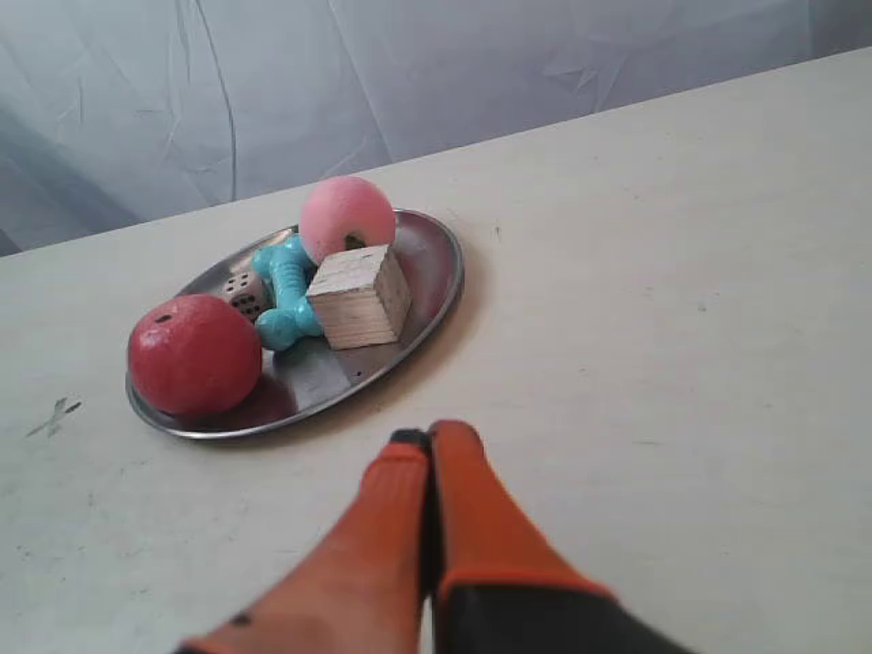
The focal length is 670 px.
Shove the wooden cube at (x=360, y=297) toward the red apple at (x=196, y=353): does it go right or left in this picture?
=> Left.
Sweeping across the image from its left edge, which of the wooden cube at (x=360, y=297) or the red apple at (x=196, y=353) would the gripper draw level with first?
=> The red apple.
